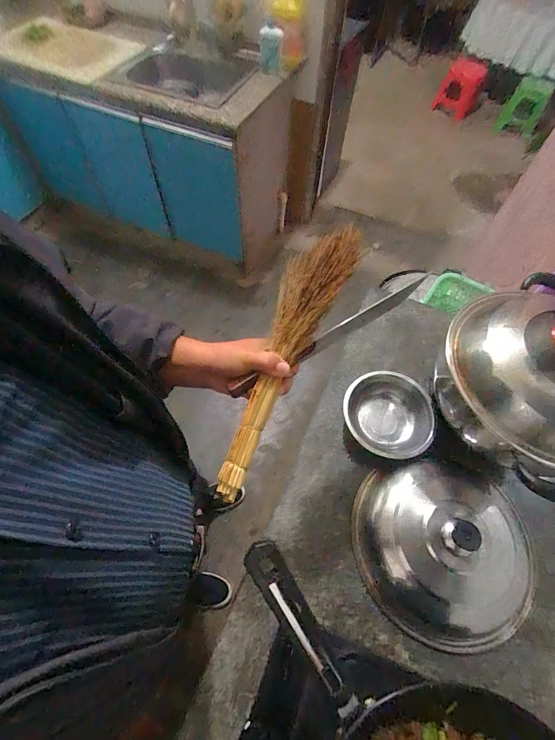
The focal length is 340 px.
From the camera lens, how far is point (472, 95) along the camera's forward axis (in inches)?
80.62

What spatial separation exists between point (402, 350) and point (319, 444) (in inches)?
12.34

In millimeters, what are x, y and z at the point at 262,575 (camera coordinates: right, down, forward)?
(-16, 215, 359)

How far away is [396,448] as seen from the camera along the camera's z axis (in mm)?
679

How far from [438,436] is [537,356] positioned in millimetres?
215

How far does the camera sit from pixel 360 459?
68.6 cm

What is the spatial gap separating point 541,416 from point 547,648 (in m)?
0.372

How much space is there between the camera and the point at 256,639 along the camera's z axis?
0.540m

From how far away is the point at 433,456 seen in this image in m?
0.645

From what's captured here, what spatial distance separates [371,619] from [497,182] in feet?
8.375

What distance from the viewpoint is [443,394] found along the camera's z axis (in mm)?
661

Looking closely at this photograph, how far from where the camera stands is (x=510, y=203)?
5.340ft

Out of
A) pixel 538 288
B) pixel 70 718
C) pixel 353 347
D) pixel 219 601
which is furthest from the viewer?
pixel 219 601

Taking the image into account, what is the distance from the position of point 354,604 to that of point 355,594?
0.015 m

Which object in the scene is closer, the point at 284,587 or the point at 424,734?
the point at 284,587

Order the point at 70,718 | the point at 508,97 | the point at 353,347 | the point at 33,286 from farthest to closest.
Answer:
the point at 508,97 > the point at 353,347 > the point at 70,718 > the point at 33,286

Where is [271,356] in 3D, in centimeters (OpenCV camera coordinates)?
(-0.7, -1.6, 39.4)

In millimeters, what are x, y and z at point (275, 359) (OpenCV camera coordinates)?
(-2, -12, 392)

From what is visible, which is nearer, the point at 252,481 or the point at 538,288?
the point at 538,288

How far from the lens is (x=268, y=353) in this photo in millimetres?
397

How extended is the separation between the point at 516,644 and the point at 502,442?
0.311 m

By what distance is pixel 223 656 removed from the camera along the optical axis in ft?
1.755

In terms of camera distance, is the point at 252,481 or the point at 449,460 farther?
the point at 252,481
